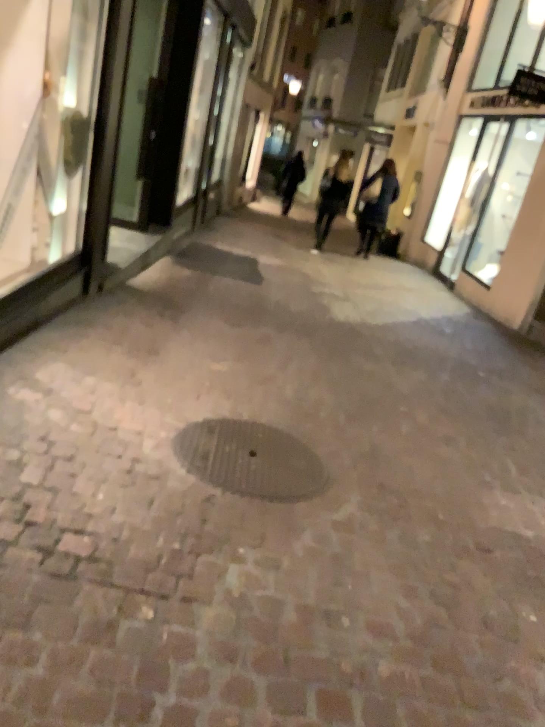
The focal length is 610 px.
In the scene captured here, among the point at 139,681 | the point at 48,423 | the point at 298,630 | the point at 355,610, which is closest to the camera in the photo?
the point at 139,681

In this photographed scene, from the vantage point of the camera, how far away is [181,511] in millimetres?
2154

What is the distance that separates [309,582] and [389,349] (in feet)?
10.6

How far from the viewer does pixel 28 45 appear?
154 inches

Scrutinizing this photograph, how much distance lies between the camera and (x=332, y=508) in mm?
2418

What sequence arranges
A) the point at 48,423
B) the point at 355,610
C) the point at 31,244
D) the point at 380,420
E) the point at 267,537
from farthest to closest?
the point at 31,244 > the point at 380,420 > the point at 48,423 > the point at 267,537 > the point at 355,610

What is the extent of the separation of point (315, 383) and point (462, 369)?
162 centimetres

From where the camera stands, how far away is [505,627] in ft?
6.40

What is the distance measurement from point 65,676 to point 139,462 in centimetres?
105

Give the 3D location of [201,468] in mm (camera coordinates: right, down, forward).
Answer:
(-285, 460, 2494)

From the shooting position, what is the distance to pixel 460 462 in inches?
124

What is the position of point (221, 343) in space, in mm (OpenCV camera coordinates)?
(-343, -82, 4191)

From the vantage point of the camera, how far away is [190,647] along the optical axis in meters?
1.56

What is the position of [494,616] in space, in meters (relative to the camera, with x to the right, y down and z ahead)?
(0.72, 0.85, 1.99)

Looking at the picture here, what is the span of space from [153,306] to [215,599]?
10.3ft

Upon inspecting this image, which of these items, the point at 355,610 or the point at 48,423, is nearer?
the point at 355,610

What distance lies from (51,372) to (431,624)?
6.88 feet

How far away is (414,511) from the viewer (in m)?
2.55

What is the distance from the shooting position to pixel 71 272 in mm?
4109

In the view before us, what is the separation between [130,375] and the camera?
3.26 meters

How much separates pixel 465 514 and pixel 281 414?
1.07m

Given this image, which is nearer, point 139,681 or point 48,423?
point 139,681

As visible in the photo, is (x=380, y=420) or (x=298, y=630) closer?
(x=298, y=630)
